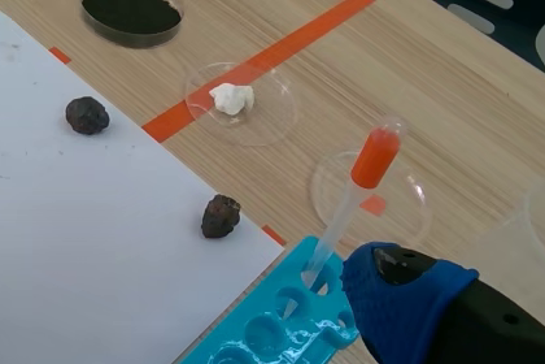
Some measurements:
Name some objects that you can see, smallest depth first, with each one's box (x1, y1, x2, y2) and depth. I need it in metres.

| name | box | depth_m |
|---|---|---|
| dark rock | [201, 194, 240, 238] | 0.322 |
| dark rock | [65, 96, 110, 135] | 0.345 |
| orange tape strip | [359, 194, 387, 216] | 0.378 |
| clear petri dish | [310, 150, 432, 257] | 0.380 |
| white cotton piece | [209, 83, 254, 116] | 0.385 |
| clear petri dish | [184, 62, 297, 147] | 0.405 |

